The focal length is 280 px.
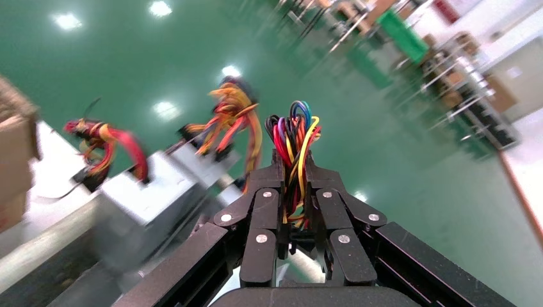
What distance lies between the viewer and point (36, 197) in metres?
0.519

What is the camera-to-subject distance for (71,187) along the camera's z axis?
565mm

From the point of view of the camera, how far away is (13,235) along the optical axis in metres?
0.471
